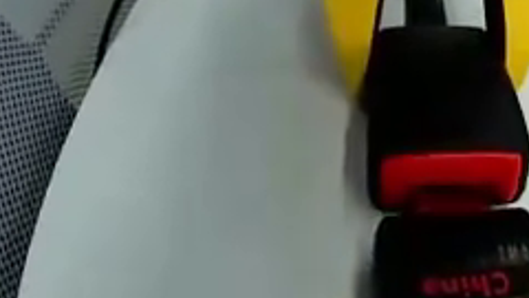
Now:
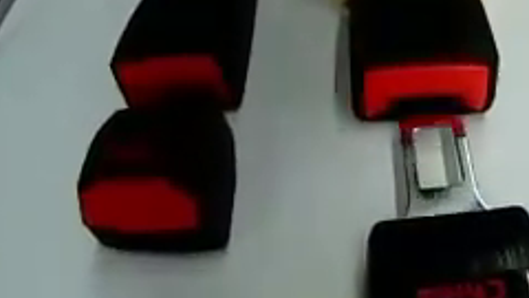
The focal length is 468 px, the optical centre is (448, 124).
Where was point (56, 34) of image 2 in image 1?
[205, 77]
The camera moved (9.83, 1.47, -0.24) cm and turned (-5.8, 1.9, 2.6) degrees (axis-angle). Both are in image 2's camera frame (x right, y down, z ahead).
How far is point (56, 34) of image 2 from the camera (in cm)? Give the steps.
In image 1: (205, 77)
Lens distortion: too large to triangulate
Estimated depth ≈ 18.5 cm
